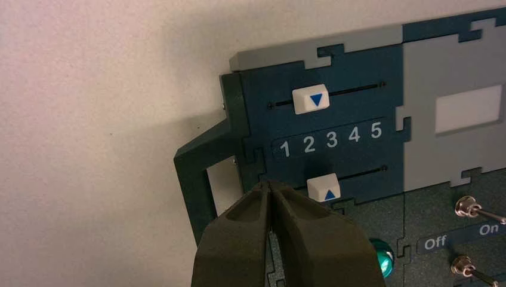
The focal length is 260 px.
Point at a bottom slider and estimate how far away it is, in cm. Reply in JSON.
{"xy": [323, 188], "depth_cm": 15.6}
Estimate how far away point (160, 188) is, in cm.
24.4
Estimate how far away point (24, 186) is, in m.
0.228
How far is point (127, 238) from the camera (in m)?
0.253
